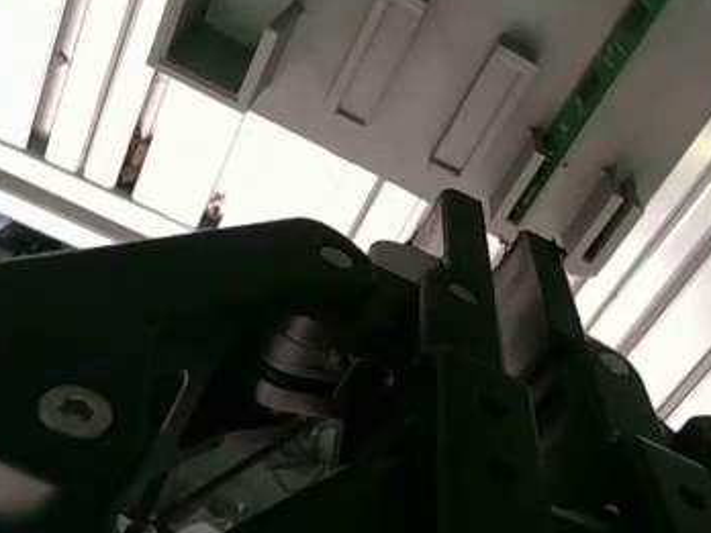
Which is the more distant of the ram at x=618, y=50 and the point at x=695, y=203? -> point at x=695, y=203
